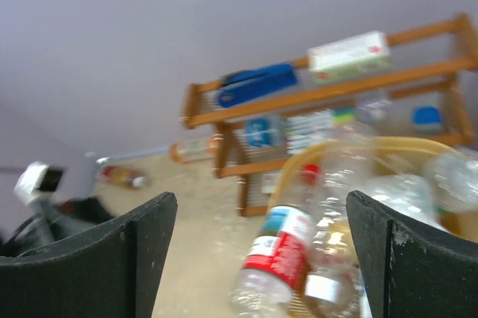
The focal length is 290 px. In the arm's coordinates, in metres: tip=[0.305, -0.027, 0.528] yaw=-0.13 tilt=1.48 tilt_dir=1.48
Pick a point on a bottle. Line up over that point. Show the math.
Bottle: pixel (275, 261)
Spot straight below the gripper: (331, 272)
Gap right in the image: about -0.052 m
Gap up in the image: about 0.011 m
Image right, in the arm's axes = (cos(yaw), sin(yaw)) = (cos(-0.13), sin(-0.13)) = (0.992, -0.130)
Image up, in the arm's axes = (-sin(yaw), cos(yaw)) = (0.130, 0.992)
Move = gap right * image right + gap up * image up = -0.052 * (0.992, -0.130) + 0.011 * (0.130, 0.992) = (-0.050, 0.018) m
Target = tip + move = (0.305, -0.027) + (-0.050, 0.018) = (0.255, -0.009) m
Distance to move = sqrt((-0.050)^2 + 0.018^2) = 0.053 m
Lined up before moving (within 0.02 m)? 0.053 >= 0.02, so no
